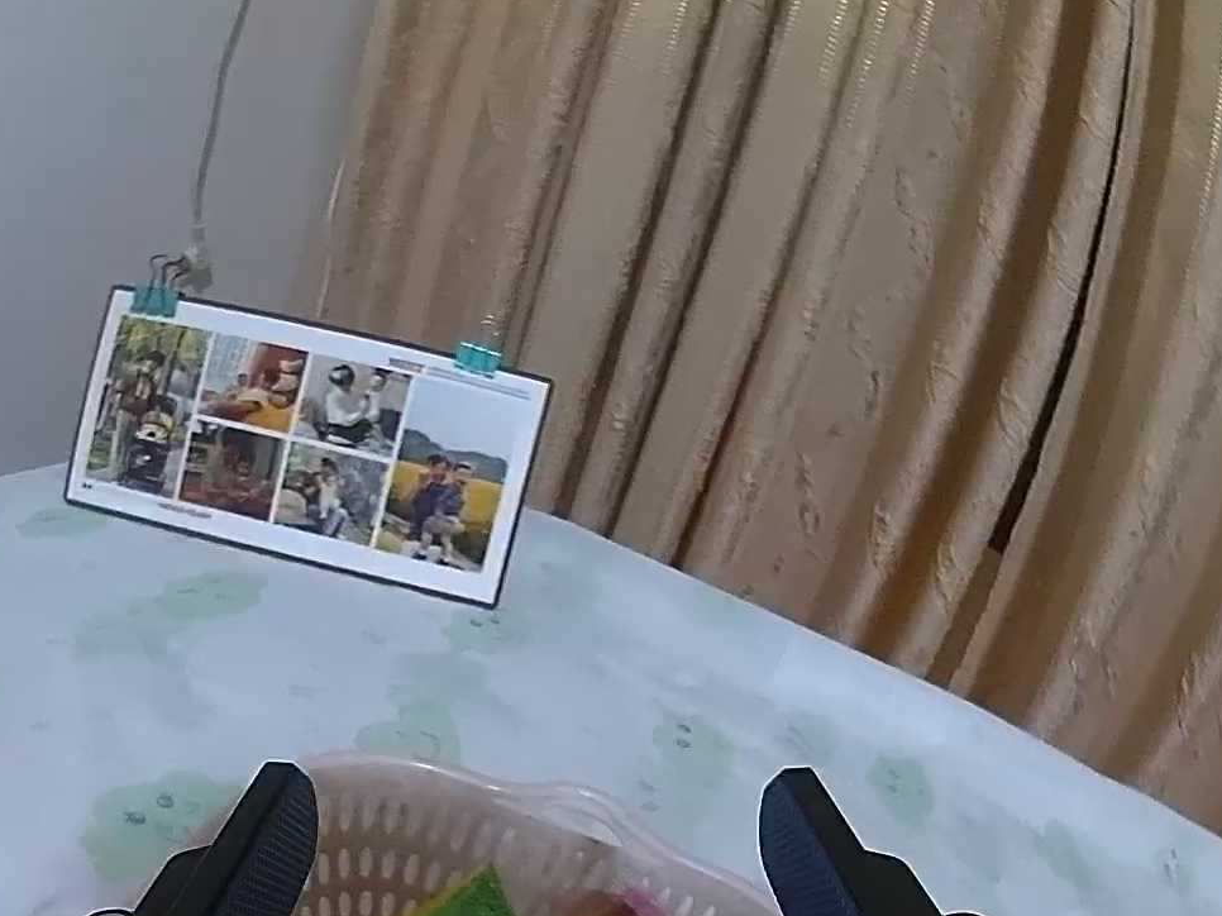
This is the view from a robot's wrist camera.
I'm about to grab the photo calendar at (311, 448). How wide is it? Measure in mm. Approx. 140 mm.
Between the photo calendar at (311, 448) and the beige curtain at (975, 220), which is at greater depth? The beige curtain.
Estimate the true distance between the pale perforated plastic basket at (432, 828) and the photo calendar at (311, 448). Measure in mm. Approx. 300 mm.
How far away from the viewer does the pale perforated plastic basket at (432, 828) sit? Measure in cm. Approx. 21.7 cm.
